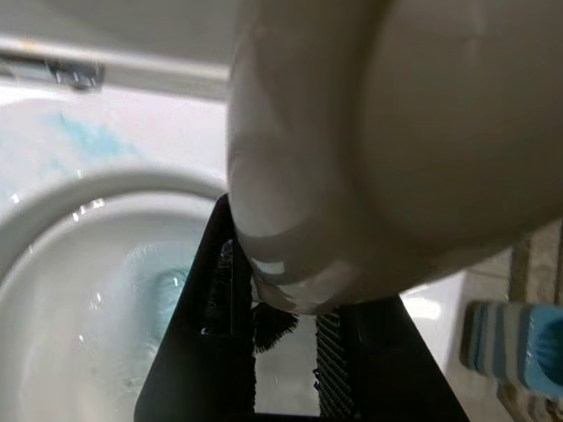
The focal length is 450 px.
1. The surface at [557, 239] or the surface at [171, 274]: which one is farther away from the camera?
the surface at [557, 239]
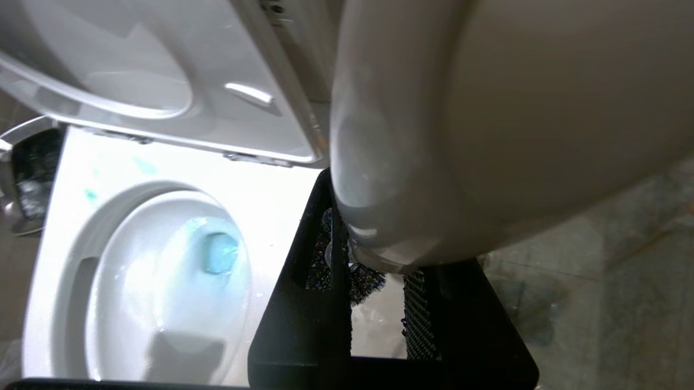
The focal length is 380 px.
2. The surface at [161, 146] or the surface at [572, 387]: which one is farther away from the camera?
the surface at [572, 387]
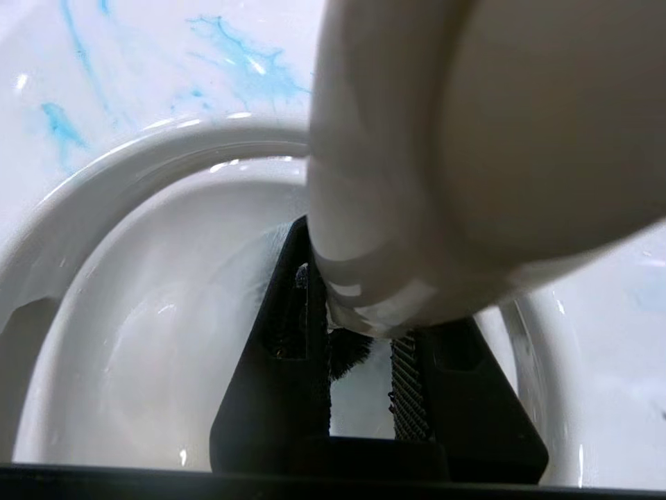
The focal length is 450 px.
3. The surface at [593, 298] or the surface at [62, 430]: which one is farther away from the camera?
the surface at [62, 430]
